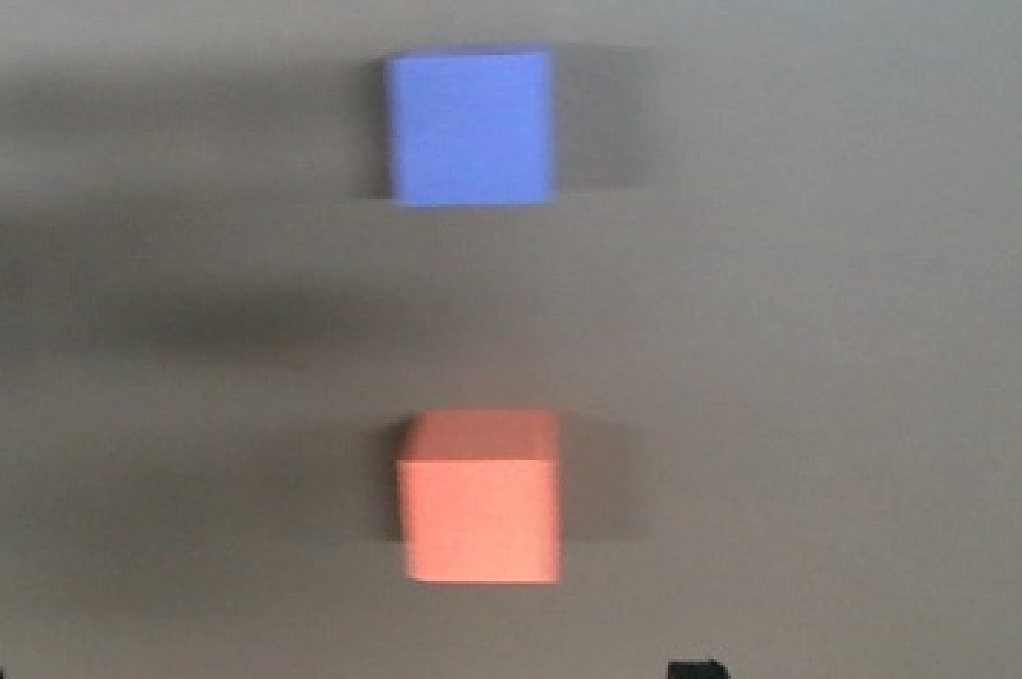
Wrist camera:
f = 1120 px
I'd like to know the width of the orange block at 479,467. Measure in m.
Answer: Maybe 0.069 metres.
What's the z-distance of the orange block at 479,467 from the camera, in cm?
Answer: Depth: 48.9 centimetres.
